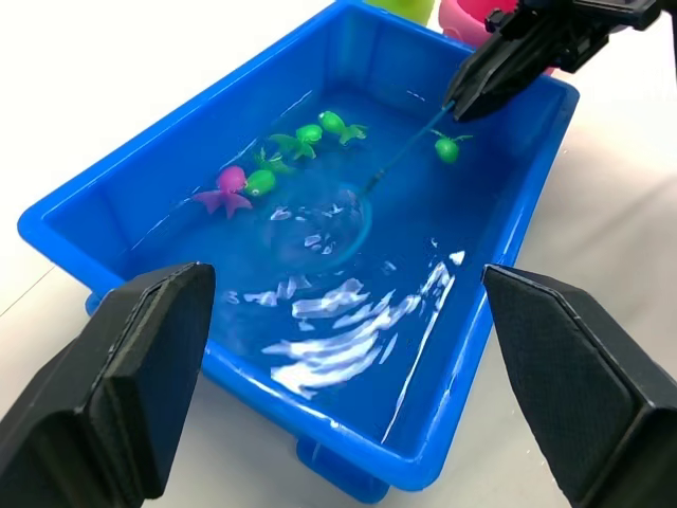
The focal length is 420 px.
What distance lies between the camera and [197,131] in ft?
0.74

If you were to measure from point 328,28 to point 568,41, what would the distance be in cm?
16.1

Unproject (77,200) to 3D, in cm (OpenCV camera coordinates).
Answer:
(-11.4, -2.4, 17.9)

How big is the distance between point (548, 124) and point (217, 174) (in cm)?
22.0

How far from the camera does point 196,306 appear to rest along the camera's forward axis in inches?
3.31

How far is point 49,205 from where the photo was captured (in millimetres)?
172

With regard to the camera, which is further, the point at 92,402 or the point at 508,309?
the point at 508,309

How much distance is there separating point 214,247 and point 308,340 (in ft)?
0.26

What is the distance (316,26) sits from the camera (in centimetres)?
28.4

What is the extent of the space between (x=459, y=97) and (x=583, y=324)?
21.3 cm

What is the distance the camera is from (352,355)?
0.692 ft

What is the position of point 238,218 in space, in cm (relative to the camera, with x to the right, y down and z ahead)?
(-6.2, -2.2, 25.3)

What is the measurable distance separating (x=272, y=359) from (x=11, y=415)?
15.7cm

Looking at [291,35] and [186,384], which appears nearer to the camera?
[186,384]

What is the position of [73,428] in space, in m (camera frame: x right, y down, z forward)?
(-0.034, 0.022, 0.052)

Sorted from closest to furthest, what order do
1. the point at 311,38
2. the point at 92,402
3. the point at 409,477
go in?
the point at 92,402 → the point at 409,477 → the point at 311,38

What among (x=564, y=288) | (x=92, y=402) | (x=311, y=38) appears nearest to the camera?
(x=92, y=402)

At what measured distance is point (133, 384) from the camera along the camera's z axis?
5.7 cm

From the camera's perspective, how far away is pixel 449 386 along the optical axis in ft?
0.50

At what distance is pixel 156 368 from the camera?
0.06 m

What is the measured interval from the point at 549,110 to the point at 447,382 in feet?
0.76

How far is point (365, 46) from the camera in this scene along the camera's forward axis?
0.32 meters
